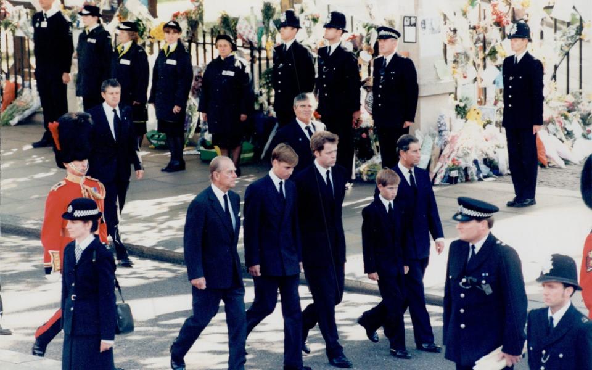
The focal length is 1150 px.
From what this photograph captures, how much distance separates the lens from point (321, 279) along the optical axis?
9023mm

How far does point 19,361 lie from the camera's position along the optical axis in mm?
8391

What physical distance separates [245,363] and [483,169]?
721cm

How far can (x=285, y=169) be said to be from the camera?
8844 millimetres

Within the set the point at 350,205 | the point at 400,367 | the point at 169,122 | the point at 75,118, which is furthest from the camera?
the point at 169,122

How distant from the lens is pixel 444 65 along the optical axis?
51.4ft

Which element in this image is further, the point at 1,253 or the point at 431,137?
the point at 431,137

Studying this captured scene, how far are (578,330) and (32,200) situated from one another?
9827mm

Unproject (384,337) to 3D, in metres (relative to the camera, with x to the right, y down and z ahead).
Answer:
(0.75, 1.28, 9.66)

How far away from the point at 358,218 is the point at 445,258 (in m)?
2.02

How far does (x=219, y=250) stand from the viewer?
853 centimetres

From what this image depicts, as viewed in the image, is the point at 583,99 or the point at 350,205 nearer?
the point at 350,205

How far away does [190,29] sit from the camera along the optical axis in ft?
59.1

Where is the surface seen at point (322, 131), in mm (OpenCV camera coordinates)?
(217, -431, 9258)

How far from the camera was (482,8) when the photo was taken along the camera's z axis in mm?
17047

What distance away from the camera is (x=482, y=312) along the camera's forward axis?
23.1ft

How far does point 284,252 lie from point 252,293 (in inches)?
91.3

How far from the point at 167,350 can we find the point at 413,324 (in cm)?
199

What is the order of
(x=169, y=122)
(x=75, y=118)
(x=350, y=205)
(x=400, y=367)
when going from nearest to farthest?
(x=400, y=367) < (x=75, y=118) < (x=350, y=205) < (x=169, y=122)

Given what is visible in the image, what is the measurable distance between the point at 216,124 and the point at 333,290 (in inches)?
287

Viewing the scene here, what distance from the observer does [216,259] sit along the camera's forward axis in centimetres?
851

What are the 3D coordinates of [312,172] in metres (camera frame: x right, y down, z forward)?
(0.14, -0.10, 9.21)

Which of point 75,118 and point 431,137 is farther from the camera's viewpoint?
point 431,137
